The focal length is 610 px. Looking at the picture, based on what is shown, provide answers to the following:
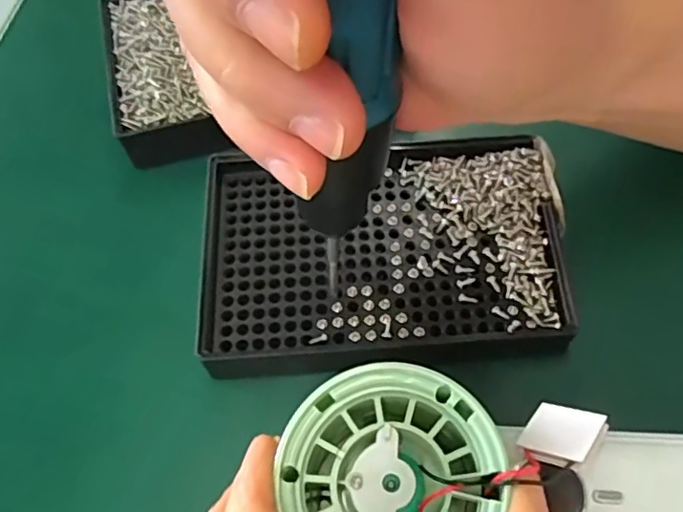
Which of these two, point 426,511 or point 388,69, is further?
point 426,511

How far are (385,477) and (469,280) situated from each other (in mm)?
88

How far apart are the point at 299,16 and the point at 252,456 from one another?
0.382 ft

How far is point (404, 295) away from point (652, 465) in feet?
0.328

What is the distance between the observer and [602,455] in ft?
0.570

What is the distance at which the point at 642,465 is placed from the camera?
0.171 meters

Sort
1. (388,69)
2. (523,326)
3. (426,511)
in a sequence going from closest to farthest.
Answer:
(388,69)
(426,511)
(523,326)

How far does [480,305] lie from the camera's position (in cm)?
22.7

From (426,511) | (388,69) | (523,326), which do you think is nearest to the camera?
(388,69)

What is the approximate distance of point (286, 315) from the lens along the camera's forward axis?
23.1 centimetres

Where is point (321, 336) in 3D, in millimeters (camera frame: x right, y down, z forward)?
(-7, 30, 225)

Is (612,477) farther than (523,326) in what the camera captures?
No

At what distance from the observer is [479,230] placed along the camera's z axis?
23.9 centimetres

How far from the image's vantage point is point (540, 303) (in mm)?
223

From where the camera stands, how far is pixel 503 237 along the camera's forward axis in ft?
0.774

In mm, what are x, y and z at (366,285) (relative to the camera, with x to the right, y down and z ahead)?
(10, 11, 233)

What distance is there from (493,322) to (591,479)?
68mm

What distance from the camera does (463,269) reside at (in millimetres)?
232

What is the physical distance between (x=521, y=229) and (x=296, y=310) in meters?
0.093

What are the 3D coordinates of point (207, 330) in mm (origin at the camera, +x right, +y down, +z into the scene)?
(-48, 27, 222)

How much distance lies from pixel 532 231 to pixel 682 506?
0.353 ft

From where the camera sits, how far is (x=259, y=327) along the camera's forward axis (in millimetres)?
229

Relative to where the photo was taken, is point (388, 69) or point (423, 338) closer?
point (388, 69)
